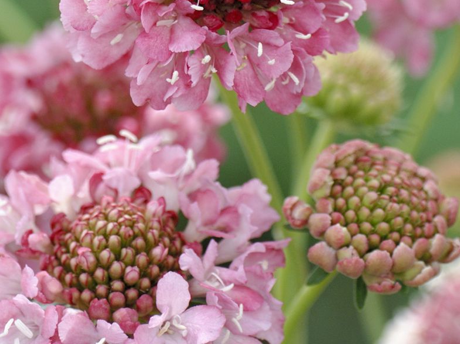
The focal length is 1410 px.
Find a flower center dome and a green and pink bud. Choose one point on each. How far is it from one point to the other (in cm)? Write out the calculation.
Flower center dome: at (114, 254), depth ≈ 21.3 cm
Green and pink bud: at (376, 217), depth ≈ 21.6 cm
Gap in the image plane ≈ 4.0 cm
Depth gap = 21.6 - 21.3 = 0.3 cm
Distance = √(gap in the image plane² + depth gap²) = √(4.0² + 0.3²) = 4.0 cm
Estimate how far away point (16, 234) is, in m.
0.220
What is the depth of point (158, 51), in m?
0.202
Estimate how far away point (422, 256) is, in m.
0.215
